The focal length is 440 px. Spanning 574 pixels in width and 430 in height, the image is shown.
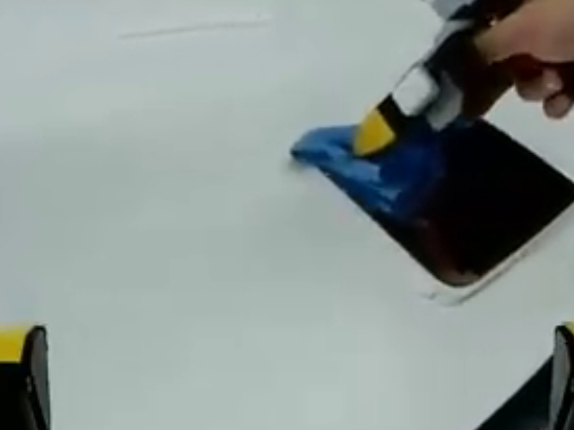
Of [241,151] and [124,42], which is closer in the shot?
[241,151]

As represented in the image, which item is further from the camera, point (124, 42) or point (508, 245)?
point (124, 42)

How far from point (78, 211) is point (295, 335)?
0.620 feet

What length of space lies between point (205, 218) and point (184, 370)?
5.00 inches

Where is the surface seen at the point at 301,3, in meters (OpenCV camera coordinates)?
(0.030, -0.432, 0.832)

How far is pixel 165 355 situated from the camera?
0.782 feet

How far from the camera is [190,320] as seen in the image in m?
0.258

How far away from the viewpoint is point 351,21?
0.775 metres

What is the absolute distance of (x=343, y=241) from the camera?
32.3 cm

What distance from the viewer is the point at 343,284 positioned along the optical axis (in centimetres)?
29.0

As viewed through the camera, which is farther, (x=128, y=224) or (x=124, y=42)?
(x=124, y=42)

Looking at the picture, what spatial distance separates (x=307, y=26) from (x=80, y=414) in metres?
0.698

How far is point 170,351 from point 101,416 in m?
0.057

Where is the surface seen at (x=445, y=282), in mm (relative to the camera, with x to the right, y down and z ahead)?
(109, 49, 292)

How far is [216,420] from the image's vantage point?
0.697 ft

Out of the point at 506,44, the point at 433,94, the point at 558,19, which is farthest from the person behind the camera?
the point at 433,94

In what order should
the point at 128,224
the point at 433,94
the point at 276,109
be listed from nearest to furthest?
the point at 433,94 → the point at 128,224 → the point at 276,109

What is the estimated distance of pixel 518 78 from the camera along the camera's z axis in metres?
0.262

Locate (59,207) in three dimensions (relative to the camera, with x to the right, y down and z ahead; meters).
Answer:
(-0.179, -0.001, 0.316)

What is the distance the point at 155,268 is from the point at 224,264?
4.7 centimetres

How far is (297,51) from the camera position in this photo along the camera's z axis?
2.038 feet

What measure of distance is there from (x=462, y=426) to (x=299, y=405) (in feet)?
0.302

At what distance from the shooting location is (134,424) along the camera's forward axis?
0.204 meters
